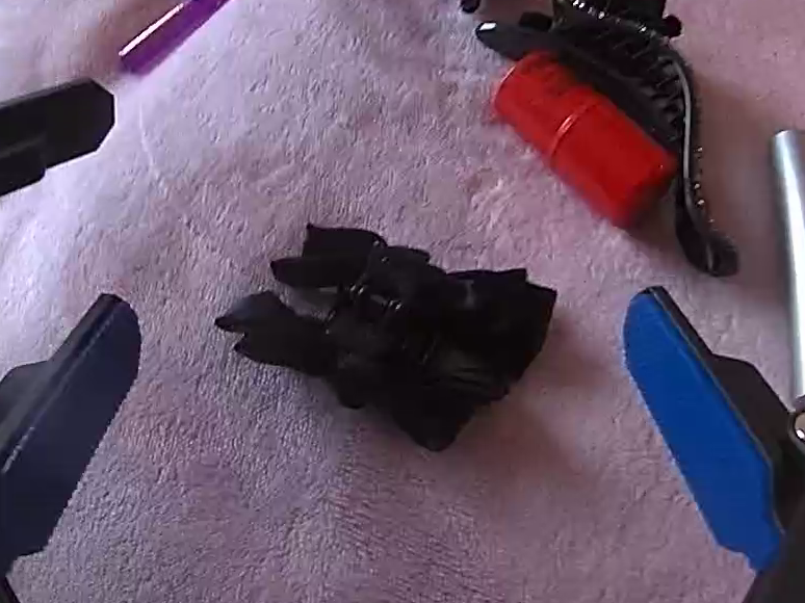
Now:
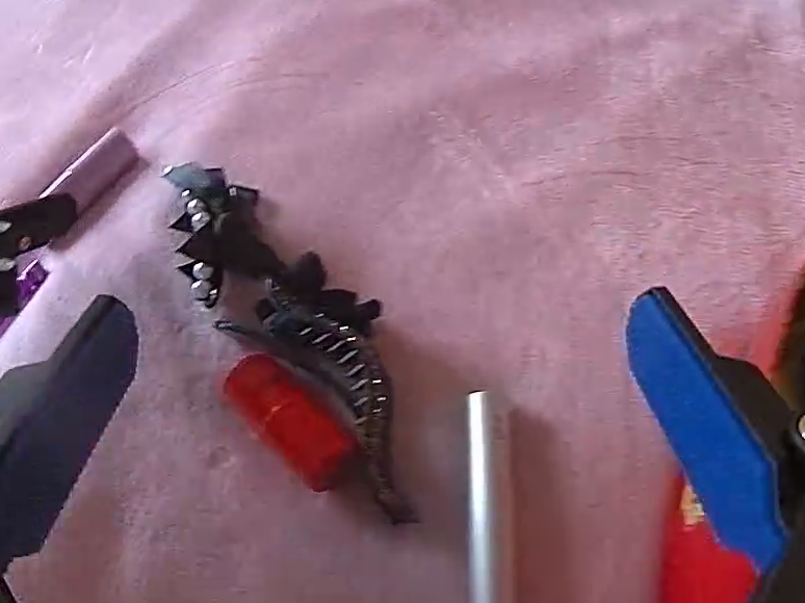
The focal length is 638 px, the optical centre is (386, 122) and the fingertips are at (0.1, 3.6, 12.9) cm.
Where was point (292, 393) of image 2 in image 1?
[595, 97]
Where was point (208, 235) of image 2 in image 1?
out of view
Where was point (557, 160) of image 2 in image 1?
out of view
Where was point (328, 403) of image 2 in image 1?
[633, 117]
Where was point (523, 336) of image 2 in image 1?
out of view
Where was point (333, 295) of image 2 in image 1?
out of view
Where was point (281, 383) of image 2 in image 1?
[573, 91]
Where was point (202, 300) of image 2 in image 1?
[463, 1]
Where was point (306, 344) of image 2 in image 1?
[603, 49]
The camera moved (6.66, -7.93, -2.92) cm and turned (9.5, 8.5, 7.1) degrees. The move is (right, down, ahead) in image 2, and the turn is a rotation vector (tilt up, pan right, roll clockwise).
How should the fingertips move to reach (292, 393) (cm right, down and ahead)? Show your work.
Same point in image 1: (595, 97)
Lens distortion: too large to triangulate
Estimated depth: about 20.9 cm
Right of the camera: about -3.3 cm
Down from the camera: about 9.6 cm
Offset = (right, down, depth) - fingertips = (-3.3, 9.6, 20.9) - (0.1, 3.6, 12.9) = (-3.4, 6.0, 8.0) cm
Between the fingers? no
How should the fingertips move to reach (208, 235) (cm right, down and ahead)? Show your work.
Same point in image 1: out of view, so can't triangulate
Estimated depth: about 25.2 cm
Right of the camera: about -7.3 cm
Down from the camera: about 4.6 cm
Offset = (right, down, depth) - fingertips = (-7.3, 4.6, 25.2) - (0.1, 3.6, 12.9) = (-7.4, 1.0, 12.3) cm
Between the fingers? no
